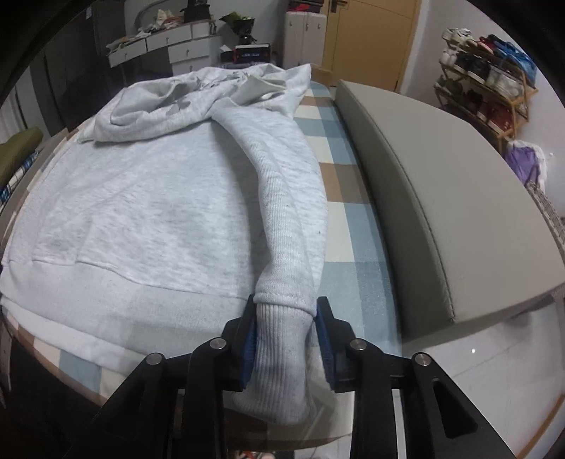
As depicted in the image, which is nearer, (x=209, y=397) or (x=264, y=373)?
(x=209, y=397)

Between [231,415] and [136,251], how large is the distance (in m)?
0.137

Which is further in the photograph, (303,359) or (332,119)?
(332,119)

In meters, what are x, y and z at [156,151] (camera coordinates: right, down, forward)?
(-0.165, -0.117, 0.218)

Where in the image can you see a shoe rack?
(487, 81)

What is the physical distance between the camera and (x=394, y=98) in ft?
0.975

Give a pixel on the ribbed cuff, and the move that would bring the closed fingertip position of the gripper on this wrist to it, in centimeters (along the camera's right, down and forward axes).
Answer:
[279,353], offset (-0.5, 1.3, -3.8)

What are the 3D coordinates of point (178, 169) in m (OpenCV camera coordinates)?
(-0.115, -0.080, 0.199)

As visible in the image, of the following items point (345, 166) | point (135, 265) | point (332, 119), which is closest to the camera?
point (135, 265)

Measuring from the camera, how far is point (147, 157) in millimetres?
211

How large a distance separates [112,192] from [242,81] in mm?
293

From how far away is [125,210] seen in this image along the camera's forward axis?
6.22 inches

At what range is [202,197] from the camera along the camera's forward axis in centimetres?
17.6

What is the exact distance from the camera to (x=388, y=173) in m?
0.186

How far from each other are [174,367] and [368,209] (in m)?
0.202

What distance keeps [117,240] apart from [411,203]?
244mm

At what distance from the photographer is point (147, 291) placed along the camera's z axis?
129mm

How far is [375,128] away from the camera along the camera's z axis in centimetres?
21.2

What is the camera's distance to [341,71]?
1488mm

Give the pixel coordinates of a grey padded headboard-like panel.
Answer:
(441, 198)
